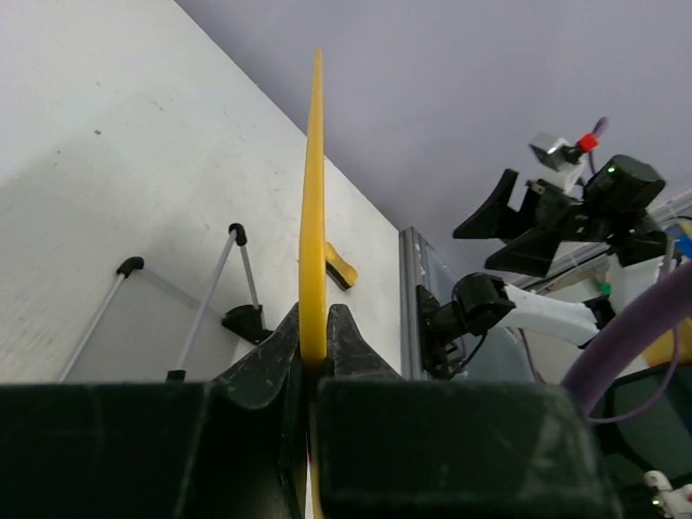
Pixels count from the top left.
The point at [550, 155] or the point at [311, 262], farther from camera?
A. the point at [550, 155]
B. the point at [311, 262]
-> A.
Which one's further back, the point at [541, 35] or the point at [72, 280]?
A. the point at [72, 280]
B. the point at [541, 35]
-> B.
For this image, determine the depth of the point at [469, 321].
A. 684 millimeters
B. 984 millimeters
-> A.
